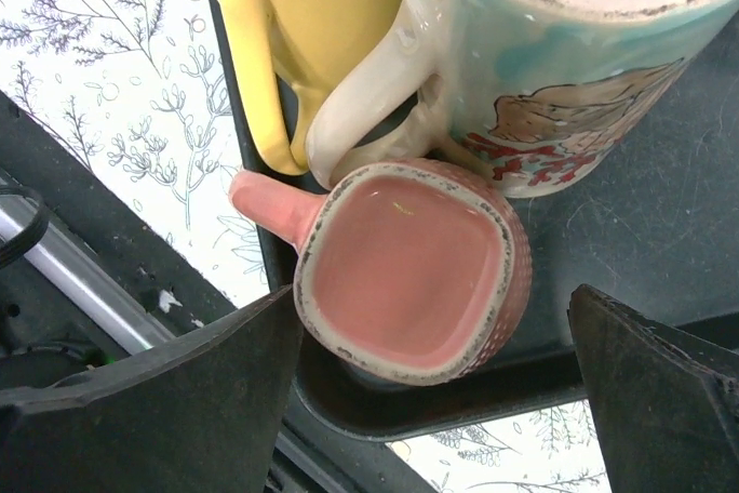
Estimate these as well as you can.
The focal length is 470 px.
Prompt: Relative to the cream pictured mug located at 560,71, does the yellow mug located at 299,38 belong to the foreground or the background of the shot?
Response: The background.

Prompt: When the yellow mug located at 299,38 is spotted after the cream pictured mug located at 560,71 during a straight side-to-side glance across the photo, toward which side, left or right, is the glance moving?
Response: Left.

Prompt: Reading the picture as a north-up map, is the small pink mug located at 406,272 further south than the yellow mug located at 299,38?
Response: Yes.

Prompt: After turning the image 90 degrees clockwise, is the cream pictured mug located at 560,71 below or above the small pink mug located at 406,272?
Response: Below.

